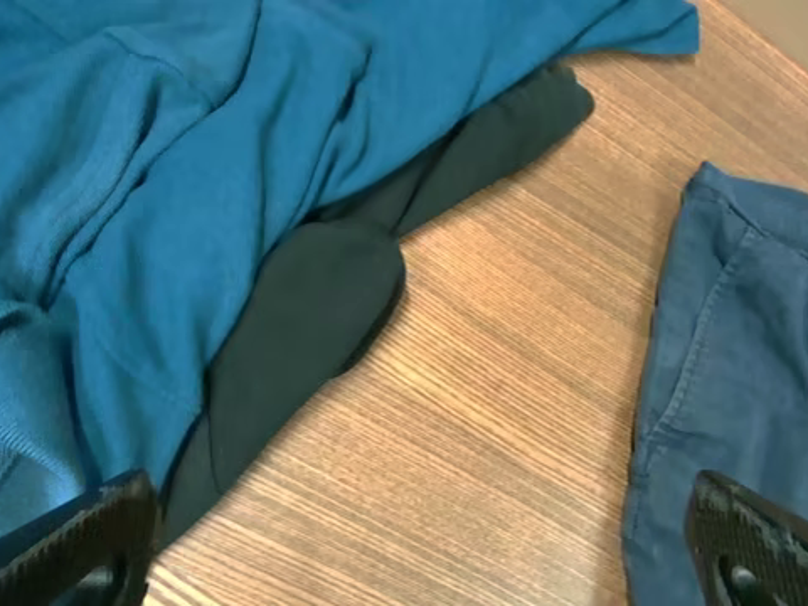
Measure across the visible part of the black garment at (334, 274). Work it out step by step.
Actual span ≈ 5.8 cm
Opposite edges: (290, 233), (385, 322)
Span in pixels = √((385 - 290)² + (322 - 233)²) = 130 px
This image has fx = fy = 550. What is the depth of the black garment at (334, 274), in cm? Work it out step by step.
Depth = focal length × actual span / span in pixels = 550 × 5.8 / 130 = 24.5 cm
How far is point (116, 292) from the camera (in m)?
0.207
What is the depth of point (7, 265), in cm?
19.9
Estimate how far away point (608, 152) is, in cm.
35.0
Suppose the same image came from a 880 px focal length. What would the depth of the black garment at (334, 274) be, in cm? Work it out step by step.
Depth = focal length × actual span / span in pixels = 880 × 5.8 / 130 = 39.3 cm
